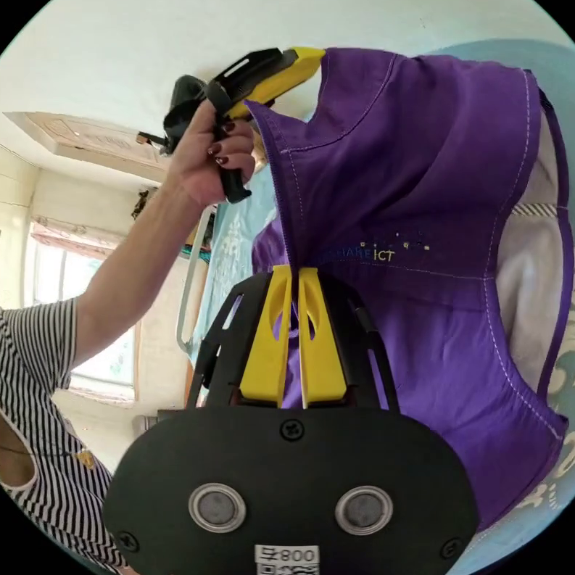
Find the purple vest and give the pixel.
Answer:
[436,225]

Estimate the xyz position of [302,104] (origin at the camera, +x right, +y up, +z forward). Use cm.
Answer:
(2.9, 40.6, 34.1)

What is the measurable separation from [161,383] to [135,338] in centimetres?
70.6

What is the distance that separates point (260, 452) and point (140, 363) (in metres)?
2.96

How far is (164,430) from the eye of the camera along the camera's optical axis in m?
0.04

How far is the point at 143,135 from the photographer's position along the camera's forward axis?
58.1cm

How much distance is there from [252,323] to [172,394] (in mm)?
3146

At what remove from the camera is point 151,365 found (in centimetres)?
220.3

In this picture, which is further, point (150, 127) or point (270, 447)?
point (150, 127)

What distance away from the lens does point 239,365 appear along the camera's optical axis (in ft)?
0.23

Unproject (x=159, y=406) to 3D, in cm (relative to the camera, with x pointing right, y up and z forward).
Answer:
(-180.4, -168.8, 228.8)

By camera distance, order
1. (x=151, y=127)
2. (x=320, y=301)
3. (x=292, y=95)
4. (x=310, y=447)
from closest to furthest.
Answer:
(x=310, y=447) → (x=320, y=301) → (x=292, y=95) → (x=151, y=127)

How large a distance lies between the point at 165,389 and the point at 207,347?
3.08 metres

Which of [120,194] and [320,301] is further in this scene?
[120,194]

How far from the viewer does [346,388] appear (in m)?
0.06

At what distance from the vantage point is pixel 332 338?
79 mm

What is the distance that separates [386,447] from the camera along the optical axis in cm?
4.0

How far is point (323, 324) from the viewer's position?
0.276ft
